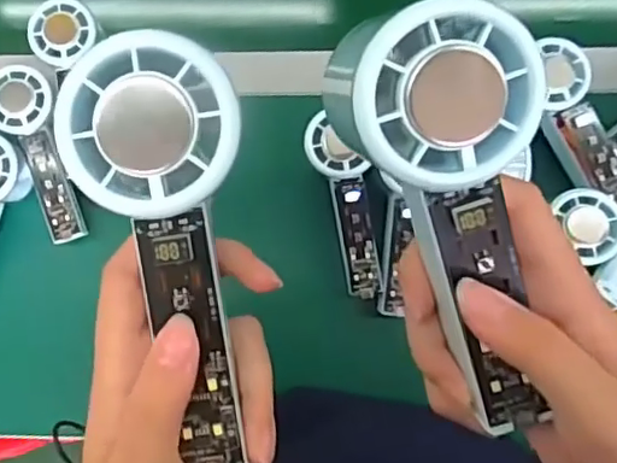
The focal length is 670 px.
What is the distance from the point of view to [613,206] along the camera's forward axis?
1.801ft

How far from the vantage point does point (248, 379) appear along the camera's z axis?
253mm

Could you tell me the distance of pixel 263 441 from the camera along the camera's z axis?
0.244 m

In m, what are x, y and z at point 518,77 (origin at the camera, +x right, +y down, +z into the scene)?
(0.063, -0.047, 0.214)

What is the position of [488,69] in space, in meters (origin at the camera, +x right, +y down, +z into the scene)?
(0.053, -0.049, 0.209)

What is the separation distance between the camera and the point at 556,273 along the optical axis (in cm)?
25.1

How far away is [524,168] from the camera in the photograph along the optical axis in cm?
54.7

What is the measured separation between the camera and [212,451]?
0.771ft

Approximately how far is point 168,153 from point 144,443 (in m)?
0.093

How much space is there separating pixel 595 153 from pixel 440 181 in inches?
15.48

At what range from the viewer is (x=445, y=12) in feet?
0.666

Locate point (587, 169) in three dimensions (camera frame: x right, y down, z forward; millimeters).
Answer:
(216, -51, 565)

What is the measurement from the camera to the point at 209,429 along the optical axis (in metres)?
0.234

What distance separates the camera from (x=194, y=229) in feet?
0.729

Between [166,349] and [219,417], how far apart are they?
35mm

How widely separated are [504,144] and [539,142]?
387 millimetres

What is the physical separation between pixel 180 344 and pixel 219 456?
0.152 ft
